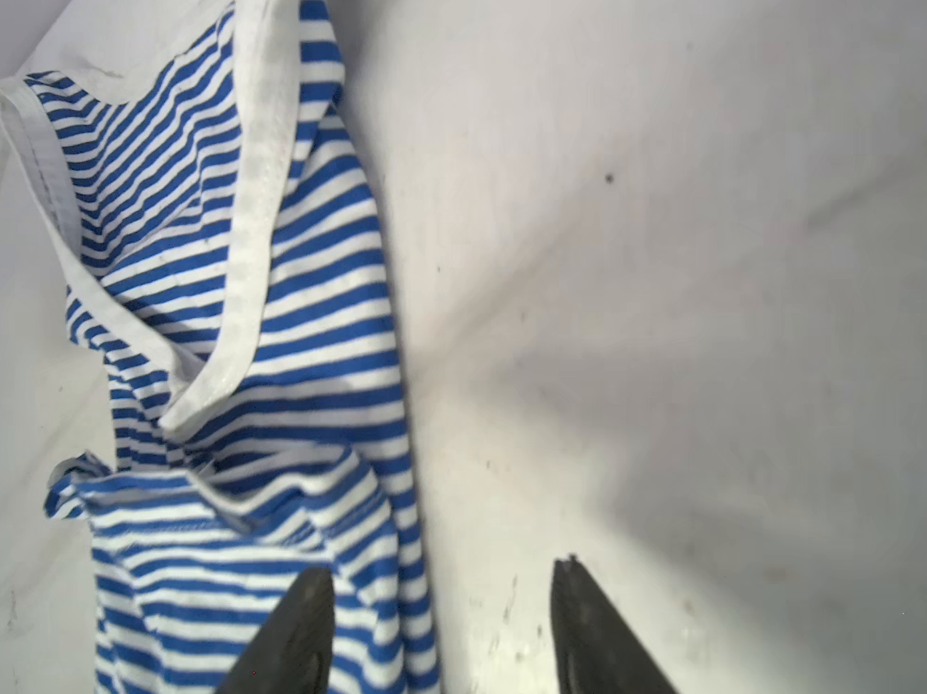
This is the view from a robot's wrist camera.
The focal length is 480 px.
aligned with the striped cloth at pixel 258,487 within 20mm?
(A) Yes (B) No
(B)

Compute the distance along the gripper's forward axis from the finger tips to the striped cloth at pixel 258,487.
(A) 28mm (B) 48mm (C) 144mm (D) 83mm
(B)

